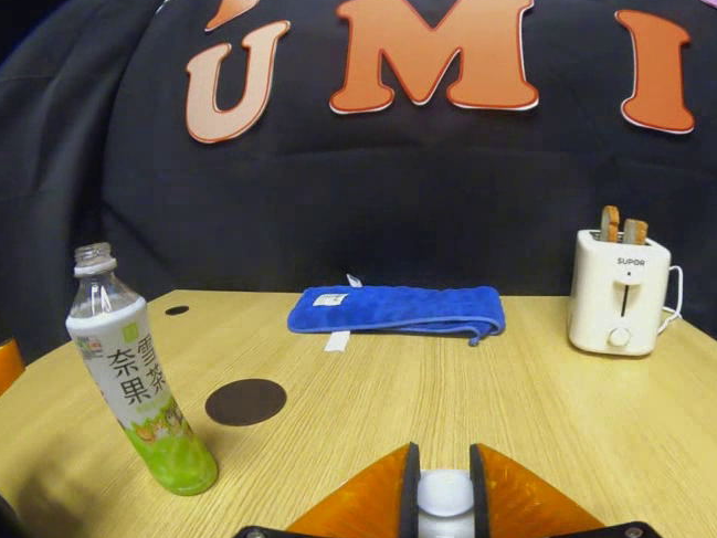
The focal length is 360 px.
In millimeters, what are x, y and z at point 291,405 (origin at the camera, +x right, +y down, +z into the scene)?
(-80, 165, 356)

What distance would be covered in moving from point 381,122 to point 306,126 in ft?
0.50

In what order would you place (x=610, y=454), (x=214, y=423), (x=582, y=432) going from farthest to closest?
1. (x=214, y=423)
2. (x=582, y=432)
3. (x=610, y=454)

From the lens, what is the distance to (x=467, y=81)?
0.57m

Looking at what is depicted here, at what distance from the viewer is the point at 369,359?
0.47 meters

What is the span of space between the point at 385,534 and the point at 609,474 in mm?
237

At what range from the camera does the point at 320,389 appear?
391 mm

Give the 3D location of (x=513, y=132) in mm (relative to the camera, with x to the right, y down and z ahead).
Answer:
(278, -305, 582)

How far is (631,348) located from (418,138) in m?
0.56

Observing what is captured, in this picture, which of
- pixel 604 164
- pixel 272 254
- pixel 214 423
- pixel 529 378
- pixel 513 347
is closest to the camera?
pixel 214 423

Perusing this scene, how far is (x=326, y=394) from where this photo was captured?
379 millimetres

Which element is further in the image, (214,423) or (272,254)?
(272,254)

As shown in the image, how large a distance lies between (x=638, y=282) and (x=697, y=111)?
0.56m

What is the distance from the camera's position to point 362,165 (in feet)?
2.21

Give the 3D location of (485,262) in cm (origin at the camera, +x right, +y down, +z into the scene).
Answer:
(25.6, -1.7, 68.3)

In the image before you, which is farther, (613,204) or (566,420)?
(613,204)

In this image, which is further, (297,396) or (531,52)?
(531,52)

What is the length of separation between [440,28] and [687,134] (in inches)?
22.87

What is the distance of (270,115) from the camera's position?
2.197ft

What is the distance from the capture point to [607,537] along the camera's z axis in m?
0.04

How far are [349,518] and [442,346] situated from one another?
1.433ft

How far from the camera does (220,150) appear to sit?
71.5cm

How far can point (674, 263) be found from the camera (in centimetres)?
56.1
